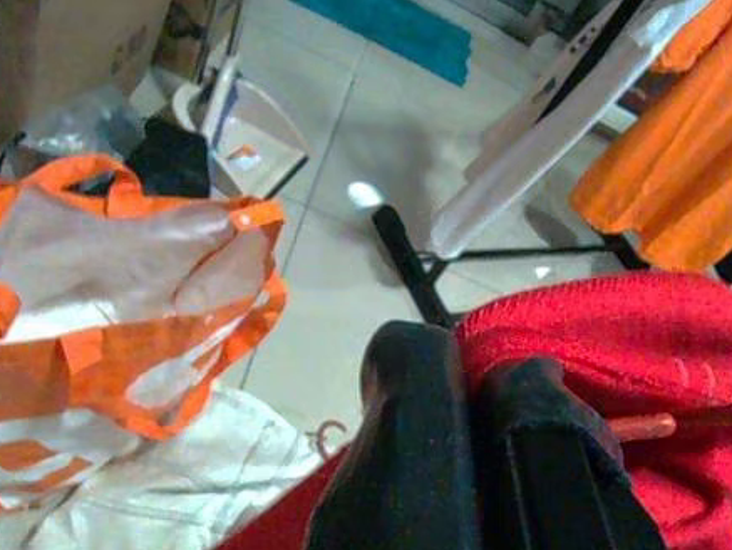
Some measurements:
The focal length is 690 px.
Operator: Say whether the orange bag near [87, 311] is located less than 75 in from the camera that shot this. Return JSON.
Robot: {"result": true}
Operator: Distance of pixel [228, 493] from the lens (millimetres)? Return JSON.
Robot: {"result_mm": 810}
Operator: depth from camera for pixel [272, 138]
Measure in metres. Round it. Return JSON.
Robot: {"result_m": 1.30}
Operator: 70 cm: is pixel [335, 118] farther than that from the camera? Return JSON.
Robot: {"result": true}
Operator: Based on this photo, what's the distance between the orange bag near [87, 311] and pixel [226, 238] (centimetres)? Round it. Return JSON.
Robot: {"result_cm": 22}
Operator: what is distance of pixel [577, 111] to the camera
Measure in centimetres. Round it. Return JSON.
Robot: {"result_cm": 87}
